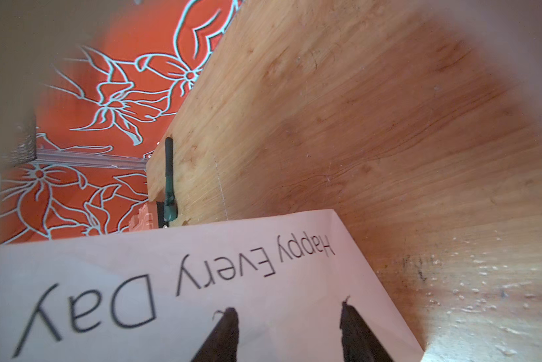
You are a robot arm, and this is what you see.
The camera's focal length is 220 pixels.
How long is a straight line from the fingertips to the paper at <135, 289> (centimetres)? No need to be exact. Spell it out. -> seven centimetres
